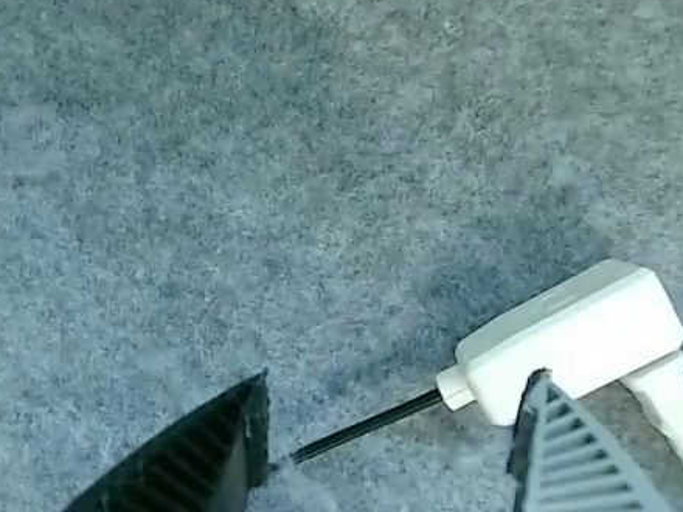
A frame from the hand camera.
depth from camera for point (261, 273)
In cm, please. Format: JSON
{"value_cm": 20.8}
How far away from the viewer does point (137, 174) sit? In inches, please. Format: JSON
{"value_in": 8.4}
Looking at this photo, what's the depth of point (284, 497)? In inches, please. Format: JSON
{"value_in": 8.0}
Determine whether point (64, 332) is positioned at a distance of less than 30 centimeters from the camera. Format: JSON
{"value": true}
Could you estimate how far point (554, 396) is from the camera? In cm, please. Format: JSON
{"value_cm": 12.2}
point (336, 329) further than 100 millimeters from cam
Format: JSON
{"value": true}
